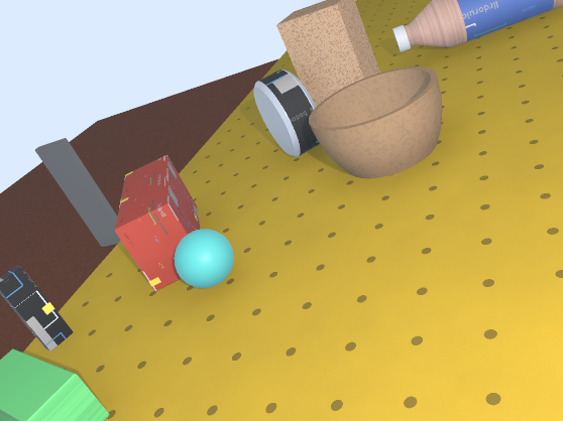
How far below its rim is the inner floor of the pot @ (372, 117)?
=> About 1.9 inches
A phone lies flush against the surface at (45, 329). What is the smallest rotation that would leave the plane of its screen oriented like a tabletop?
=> About 90°
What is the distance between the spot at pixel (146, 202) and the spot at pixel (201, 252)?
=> About 3.0 inches
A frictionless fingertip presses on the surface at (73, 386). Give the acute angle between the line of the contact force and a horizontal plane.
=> About 1°
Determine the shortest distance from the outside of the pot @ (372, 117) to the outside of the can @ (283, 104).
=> About 0.6 inches
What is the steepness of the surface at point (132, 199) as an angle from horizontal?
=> About 0°
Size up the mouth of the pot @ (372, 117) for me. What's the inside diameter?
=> About 4.0 inches
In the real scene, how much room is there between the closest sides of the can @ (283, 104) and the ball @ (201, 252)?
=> About 5.6 inches
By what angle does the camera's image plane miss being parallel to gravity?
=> About 26°
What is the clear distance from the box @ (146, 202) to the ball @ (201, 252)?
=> About 0.3 inches
